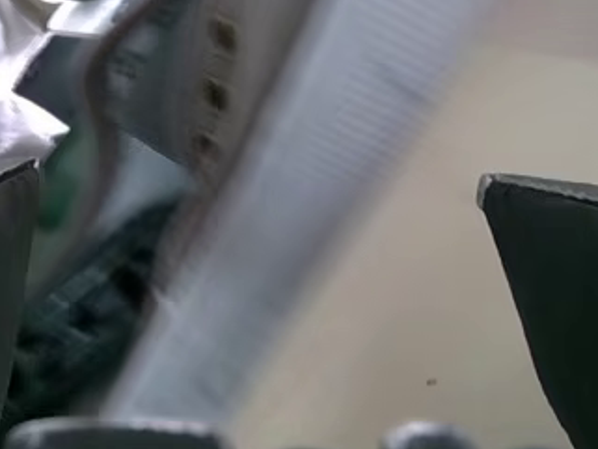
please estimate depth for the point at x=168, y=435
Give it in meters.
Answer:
0.051m
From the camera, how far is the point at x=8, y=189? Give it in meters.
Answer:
0.086m
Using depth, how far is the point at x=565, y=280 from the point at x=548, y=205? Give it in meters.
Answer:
0.009m
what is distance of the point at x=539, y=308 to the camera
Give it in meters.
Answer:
0.095m
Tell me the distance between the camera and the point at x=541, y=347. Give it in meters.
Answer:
0.095m
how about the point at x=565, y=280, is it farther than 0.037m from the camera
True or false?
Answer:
true
